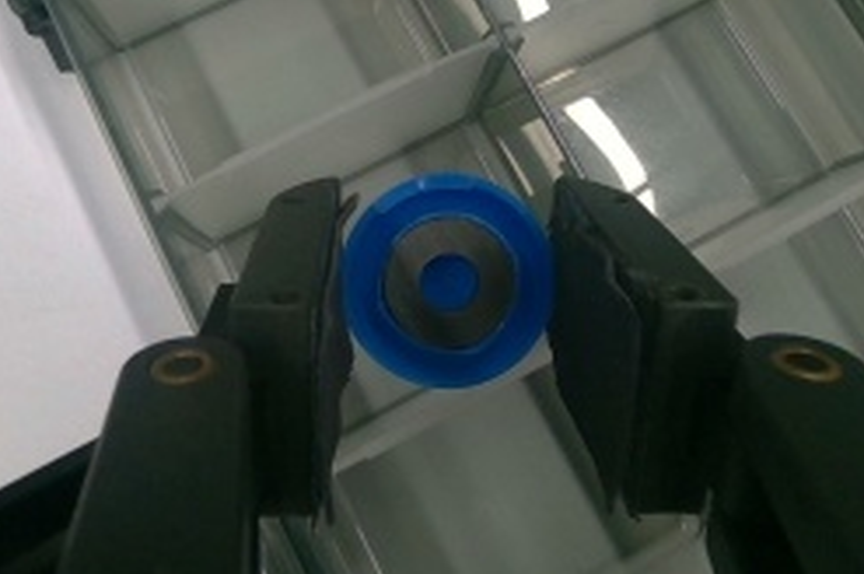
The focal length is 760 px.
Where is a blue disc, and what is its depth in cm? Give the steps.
Position in the image: (438, 201)
Edges: (447, 173), (447, 386)
Size in the image = 386 - 173 = 213 px
Physical size ~ 2.5 cm
Distance = focal length * physical size / size in the image = 760 * 2.5 / 213 = 8.9 cm
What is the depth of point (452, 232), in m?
0.09
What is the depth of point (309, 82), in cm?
16.7
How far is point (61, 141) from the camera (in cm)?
16.4
